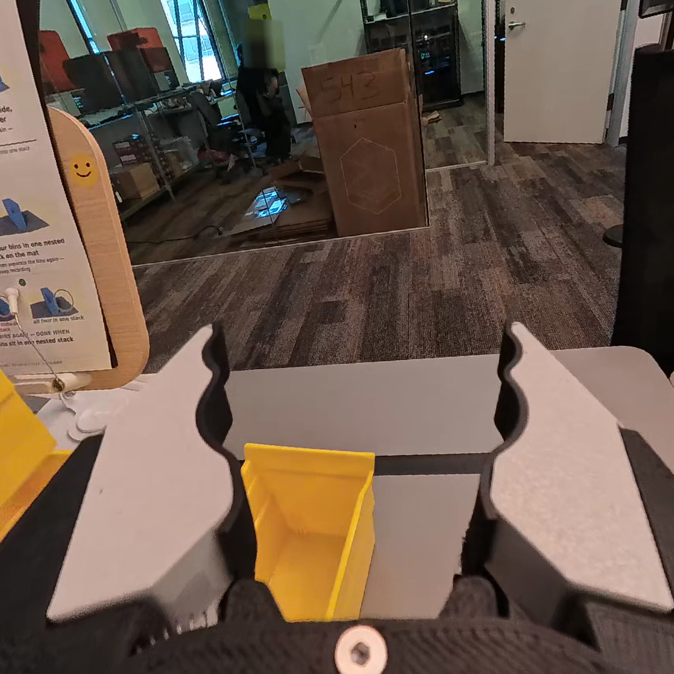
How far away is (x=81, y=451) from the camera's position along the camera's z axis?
86 mm

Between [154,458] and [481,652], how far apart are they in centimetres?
6.3

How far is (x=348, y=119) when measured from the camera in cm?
245.4

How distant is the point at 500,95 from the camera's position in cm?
426.7

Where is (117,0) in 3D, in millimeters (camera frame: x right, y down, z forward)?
(-2379, -3713, 5144)

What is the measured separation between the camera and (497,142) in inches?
162.31

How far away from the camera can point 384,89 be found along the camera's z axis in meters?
2.334

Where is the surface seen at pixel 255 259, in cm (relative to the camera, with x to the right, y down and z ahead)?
(-50.6, -50.0, 287.8)

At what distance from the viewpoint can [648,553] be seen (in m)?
0.060

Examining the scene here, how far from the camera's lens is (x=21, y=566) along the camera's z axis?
0.066 metres

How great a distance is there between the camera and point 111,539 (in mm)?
69

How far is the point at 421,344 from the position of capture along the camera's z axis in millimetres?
1752

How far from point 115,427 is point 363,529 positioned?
0.794 feet

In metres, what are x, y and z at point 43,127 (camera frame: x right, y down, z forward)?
(-0.223, -0.161, 0.359)

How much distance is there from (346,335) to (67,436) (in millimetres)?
1425
